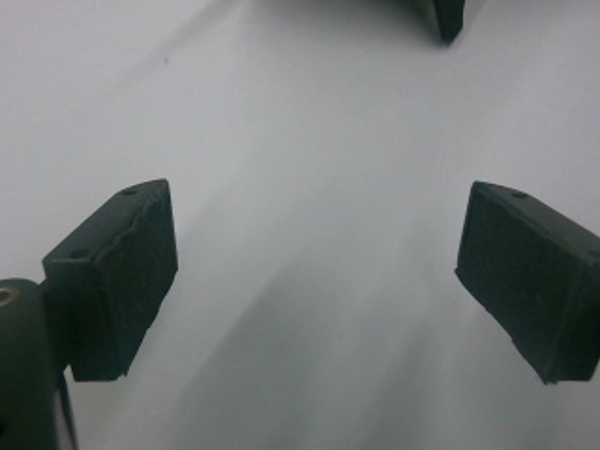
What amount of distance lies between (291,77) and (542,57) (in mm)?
108

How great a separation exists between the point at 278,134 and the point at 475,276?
0.094 metres

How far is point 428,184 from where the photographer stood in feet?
0.469

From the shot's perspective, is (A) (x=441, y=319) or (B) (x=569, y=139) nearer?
(A) (x=441, y=319)

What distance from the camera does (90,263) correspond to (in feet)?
0.225

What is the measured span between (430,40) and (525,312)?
0.480 ft

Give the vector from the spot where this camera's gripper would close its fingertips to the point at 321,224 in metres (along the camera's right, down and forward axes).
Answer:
(0.004, 0.004, 0.029)

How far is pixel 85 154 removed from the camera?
0.161m

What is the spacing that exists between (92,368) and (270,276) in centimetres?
6.3

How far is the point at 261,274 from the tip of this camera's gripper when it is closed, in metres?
0.032

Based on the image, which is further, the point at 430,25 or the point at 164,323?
the point at 430,25

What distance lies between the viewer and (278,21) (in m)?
0.201

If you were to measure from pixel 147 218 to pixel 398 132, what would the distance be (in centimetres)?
10.5

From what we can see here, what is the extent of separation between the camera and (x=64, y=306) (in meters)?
0.070

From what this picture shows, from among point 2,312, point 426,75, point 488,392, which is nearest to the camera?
point 2,312

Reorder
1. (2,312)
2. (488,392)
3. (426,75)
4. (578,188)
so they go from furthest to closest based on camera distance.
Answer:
(426,75) → (578,188) → (488,392) → (2,312)

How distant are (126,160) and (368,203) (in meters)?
0.095

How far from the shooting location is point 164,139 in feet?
0.535

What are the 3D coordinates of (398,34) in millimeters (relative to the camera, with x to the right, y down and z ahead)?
(46, -89, 190)

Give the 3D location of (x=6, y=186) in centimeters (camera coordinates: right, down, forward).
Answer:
(-11.4, -1.5, 15.4)

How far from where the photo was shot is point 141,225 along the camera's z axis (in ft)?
0.282

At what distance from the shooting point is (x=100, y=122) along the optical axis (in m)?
0.171

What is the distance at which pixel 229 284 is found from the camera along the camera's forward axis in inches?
5.00

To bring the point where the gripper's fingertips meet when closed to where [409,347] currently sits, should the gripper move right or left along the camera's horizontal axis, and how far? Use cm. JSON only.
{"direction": "right", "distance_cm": 2.8}

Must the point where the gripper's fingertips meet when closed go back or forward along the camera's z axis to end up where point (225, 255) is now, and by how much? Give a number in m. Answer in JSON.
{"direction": "forward", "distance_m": 0.025}

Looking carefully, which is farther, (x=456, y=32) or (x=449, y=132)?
(x=456, y=32)

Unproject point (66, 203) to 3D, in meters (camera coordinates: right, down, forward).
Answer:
(-0.086, -0.008, 0.148)
